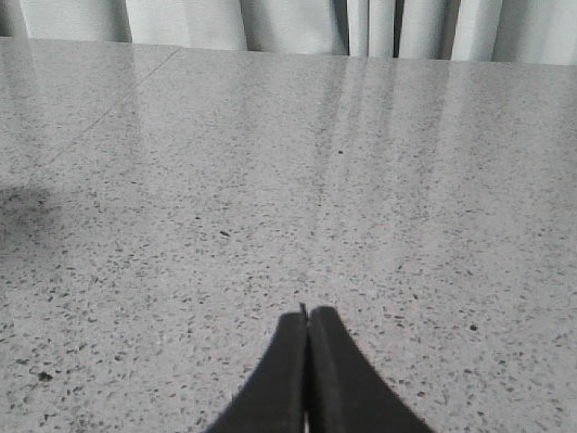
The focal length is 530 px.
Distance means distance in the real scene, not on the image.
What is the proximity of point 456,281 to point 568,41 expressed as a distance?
0.440 m

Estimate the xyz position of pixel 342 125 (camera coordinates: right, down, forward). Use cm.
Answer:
(4.1, -6.9, 39.8)

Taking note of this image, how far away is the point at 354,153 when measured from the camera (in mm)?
356

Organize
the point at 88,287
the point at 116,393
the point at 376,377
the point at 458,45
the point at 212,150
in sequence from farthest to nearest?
the point at 458,45 → the point at 212,150 → the point at 88,287 → the point at 116,393 → the point at 376,377

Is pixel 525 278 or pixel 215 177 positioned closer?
pixel 525 278

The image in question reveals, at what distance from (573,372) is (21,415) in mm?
193

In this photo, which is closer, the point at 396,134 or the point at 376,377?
the point at 376,377

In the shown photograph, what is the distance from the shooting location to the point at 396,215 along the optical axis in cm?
28.8

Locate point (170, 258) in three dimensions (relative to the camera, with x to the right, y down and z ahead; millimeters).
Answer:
(-55, 20, 254)

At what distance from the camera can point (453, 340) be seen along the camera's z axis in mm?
209

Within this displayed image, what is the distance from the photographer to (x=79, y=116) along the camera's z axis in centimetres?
40.5

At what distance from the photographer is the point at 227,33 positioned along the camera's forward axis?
57.5 centimetres

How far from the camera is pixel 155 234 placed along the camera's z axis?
10.65 inches

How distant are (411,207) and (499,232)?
1.89 inches

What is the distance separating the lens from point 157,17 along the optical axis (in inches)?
22.66

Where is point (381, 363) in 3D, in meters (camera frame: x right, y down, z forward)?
(0.035, 0.055, 0.199)

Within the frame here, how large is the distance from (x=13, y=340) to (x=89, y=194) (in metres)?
0.112

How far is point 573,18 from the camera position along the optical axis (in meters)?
0.542

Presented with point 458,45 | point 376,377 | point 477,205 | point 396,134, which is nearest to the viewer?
point 376,377

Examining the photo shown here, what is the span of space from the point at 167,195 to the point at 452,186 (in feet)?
0.551

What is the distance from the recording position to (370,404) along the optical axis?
77 mm

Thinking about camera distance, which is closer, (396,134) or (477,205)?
(477,205)
